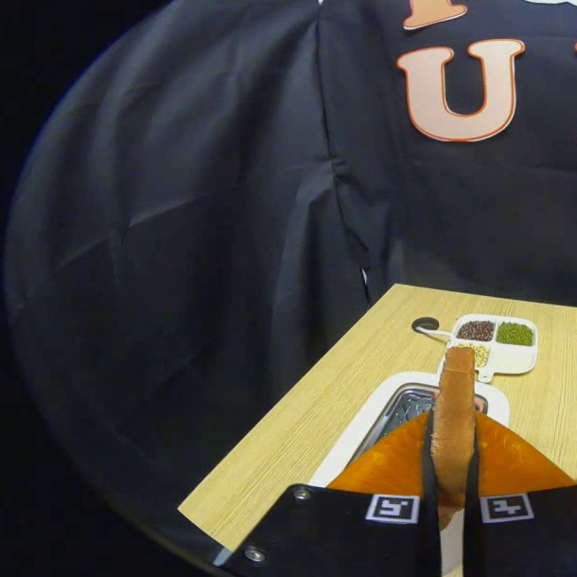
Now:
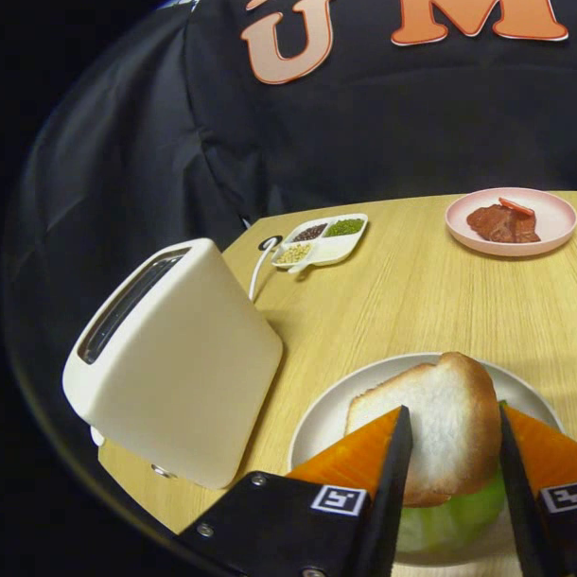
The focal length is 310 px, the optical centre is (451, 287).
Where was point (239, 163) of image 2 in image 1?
[369, 208]
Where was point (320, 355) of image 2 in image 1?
hidden
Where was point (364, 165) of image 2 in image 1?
[514, 253]
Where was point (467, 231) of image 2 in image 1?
out of view
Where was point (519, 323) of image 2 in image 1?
out of view
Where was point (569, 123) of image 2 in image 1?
out of view
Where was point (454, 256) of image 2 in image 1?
out of view
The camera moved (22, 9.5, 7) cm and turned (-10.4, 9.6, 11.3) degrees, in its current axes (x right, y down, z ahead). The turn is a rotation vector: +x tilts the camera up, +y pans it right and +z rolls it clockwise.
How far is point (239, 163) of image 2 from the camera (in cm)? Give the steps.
In image 1: (369, 208)
Lens distortion: too large to triangulate
Depth ≈ 75.0 cm
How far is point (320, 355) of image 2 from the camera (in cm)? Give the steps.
In image 1: hidden, so can't triangulate
Depth ≈ 29.7 cm
